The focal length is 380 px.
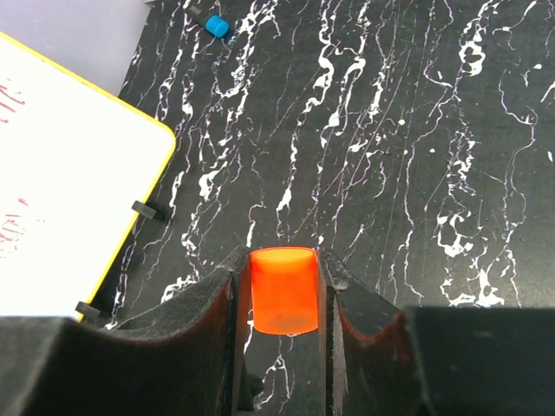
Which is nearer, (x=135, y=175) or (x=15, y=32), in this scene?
(x=135, y=175)

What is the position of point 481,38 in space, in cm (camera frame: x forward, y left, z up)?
(38.1, -21.6, 17.9)

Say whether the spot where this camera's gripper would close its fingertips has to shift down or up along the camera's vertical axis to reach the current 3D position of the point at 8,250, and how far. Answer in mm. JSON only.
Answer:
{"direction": "down", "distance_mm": 33}

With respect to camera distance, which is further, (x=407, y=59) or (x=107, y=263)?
(x=107, y=263)

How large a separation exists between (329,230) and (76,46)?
0.553m

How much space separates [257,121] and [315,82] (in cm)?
9.0

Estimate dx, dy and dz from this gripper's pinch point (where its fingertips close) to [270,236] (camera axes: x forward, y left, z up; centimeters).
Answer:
(28.4, 1.0, -1.3)

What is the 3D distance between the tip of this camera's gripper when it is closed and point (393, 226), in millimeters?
245

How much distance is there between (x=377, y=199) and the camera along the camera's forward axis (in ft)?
1.260

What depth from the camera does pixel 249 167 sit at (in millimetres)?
480

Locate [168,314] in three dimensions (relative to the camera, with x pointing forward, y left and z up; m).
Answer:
(0.074, 0.021, -0.021)

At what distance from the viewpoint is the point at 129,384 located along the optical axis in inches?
1.23

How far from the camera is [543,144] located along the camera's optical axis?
322 millimetres

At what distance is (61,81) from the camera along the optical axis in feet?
1.541

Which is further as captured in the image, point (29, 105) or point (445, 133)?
point (29, 105)

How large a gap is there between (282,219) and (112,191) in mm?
234

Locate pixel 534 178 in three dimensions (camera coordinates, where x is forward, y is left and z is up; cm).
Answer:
(31.7, -22.9, 2.7)

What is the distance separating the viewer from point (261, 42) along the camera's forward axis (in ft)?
1.773

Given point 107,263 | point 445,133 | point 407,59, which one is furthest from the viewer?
point 107,263

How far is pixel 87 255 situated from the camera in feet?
1.652

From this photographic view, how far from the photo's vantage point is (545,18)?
355 mm

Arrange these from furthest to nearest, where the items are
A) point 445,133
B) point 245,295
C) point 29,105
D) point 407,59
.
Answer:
point 29,105, point 407,59, point 445,133, point 245,295

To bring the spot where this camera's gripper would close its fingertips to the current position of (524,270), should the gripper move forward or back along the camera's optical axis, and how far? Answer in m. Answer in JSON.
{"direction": "forward", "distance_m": 0.151}

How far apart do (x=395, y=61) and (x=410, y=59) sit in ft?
0.058

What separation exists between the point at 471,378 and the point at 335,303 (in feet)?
0.189

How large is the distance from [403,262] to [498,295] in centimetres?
8.5

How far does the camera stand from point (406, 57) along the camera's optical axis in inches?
16.48
